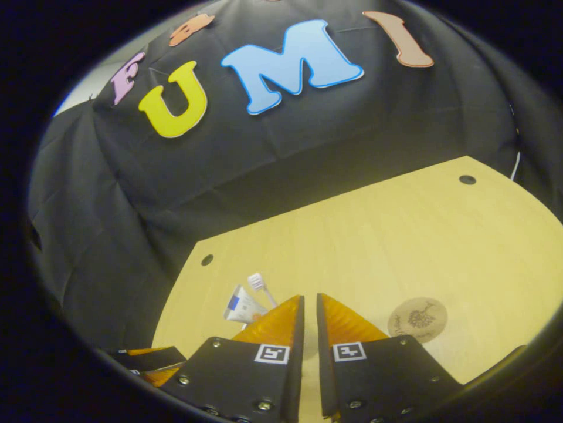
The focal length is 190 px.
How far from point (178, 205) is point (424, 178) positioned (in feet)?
3.103

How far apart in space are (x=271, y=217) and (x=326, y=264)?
394mm

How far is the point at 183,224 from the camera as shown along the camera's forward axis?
80.5 cm

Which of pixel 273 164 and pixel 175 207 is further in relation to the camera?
pixel 175 207

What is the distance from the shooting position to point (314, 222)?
0.576 m

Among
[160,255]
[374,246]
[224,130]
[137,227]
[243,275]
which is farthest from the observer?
[160,255]

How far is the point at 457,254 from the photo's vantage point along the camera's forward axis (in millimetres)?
234

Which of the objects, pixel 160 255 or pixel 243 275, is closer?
pixel 243 275

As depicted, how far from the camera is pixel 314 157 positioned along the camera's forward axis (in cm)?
57.5

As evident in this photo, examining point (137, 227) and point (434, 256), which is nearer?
point (434, 256)

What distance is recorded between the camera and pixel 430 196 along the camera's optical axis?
1.328 ft

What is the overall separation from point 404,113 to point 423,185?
25.7 cm

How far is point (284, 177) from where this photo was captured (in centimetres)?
64.0

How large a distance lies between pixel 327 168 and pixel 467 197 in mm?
430

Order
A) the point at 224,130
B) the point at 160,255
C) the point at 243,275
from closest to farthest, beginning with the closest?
the point at 243,275 → the point at 224,130 → the point at 160,255

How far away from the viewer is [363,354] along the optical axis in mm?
54

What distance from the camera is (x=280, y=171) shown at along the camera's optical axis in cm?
63.0

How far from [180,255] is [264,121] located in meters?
0.787

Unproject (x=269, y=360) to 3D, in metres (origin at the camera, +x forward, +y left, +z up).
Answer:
(0.057, 0.008, -0.069)

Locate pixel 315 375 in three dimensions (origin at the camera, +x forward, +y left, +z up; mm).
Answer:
(168, -37, -253)

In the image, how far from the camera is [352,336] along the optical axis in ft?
0.244

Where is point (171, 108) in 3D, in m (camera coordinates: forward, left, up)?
(0.511, 0.401, 0.423)

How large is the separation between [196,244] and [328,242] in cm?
66.9
